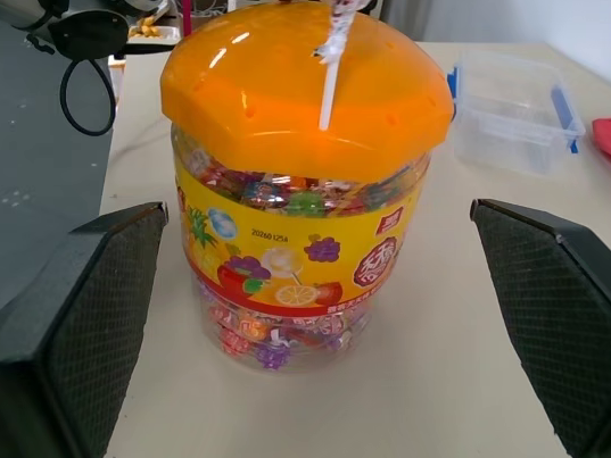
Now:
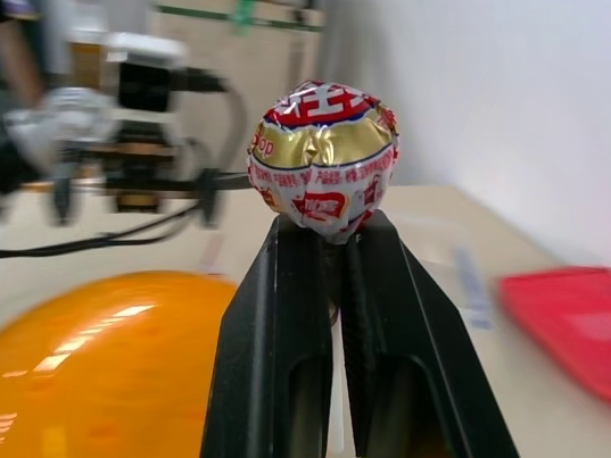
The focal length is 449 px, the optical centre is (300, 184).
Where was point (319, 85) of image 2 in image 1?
moved
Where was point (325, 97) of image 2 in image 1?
moved
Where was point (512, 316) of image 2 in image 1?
[602, 150]
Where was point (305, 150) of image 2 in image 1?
moved
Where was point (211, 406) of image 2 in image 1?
on the gripper
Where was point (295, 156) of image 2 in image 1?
moved
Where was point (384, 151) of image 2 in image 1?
moved
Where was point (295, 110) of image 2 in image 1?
moved
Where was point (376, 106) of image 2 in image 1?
on the gripper
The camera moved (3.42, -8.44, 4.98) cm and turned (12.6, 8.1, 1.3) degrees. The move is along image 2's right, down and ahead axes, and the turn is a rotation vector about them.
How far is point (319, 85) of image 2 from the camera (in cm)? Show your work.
Same point in image 1: it moved, so can't triangulate
Estimated depth ≈ 7.8 cm
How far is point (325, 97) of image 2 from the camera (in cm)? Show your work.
Same point in image 1: it moved, so can't triangulate
Estimated depth ≈ 7.5 cm
